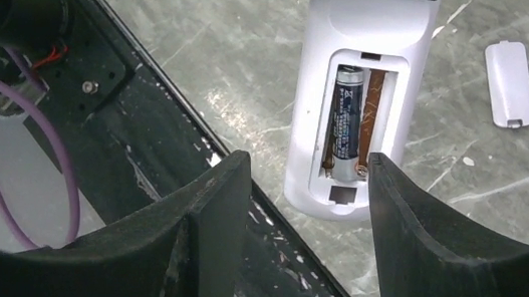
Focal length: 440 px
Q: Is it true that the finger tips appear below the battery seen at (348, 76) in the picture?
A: Yes.
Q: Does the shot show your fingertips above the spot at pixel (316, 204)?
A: Yes.
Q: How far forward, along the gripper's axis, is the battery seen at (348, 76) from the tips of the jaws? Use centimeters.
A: Approx. 2.3 cm.
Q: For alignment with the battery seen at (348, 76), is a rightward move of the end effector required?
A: Yes.
